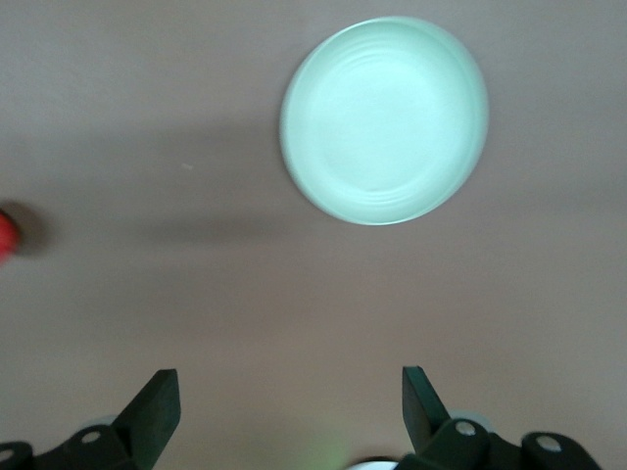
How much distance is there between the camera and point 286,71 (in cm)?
42.2

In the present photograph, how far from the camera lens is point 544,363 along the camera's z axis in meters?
0.567

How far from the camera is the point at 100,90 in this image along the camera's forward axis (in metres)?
0.425

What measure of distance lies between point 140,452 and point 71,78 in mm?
447

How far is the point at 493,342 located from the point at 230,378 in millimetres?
392

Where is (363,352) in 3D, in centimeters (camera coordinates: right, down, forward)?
(7.0, 16.9, 55.4)

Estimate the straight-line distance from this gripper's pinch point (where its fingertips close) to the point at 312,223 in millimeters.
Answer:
330

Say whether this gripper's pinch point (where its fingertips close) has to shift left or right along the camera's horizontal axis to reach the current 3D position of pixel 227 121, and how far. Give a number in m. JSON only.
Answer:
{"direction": "left", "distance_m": 0.092}

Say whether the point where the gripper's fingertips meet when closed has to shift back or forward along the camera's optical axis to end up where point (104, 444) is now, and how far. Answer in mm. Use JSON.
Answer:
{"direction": "back", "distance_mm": 63}

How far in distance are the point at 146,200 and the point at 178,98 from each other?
0.433 feet

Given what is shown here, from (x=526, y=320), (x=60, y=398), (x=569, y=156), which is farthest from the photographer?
(x=60, y=398)

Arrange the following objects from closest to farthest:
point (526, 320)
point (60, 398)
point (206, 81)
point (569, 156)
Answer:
1. point (206, 81)
2. point (569, 156)
3. point (526, 320)
4. point (60, 398)

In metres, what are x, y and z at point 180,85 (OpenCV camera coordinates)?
(-0.152, -0.170, 0.425)

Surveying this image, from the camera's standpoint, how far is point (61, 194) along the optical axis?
0.467 m

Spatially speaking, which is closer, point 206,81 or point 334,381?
point 206,81

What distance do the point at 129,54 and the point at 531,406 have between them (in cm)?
74.4

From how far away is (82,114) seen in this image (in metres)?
0.434

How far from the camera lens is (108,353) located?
552 mm

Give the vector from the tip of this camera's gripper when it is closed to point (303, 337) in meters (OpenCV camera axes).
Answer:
(-0.008, 0.085, 0.380)

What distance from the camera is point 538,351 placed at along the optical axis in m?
0.559

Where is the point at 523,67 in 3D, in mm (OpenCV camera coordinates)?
(234, -191, 422)

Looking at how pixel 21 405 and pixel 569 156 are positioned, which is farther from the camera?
pixel 21 405

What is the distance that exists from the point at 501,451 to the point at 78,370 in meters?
0.630

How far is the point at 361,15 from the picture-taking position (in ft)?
1.322

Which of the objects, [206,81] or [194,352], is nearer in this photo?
[206,81]

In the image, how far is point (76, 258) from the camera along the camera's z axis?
498mm

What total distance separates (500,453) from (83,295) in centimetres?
55.8
